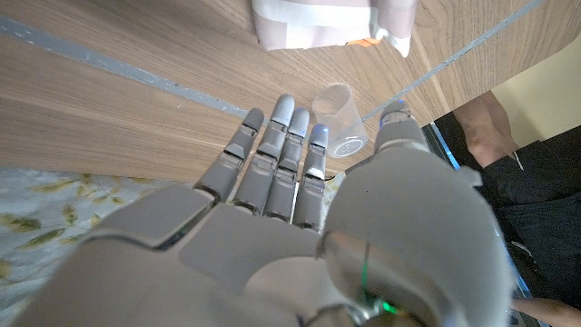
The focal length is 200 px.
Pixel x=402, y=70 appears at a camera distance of 342 mm.
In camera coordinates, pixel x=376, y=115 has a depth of 447 mm.
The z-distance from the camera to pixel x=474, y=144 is 1026 mm.
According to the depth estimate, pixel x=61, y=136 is 288 mm from the camera.
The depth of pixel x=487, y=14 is 286 mm.
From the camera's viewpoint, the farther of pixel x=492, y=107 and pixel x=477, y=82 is pixel x=492, y=107.
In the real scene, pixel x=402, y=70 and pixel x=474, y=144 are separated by 1003 mm, point to point.
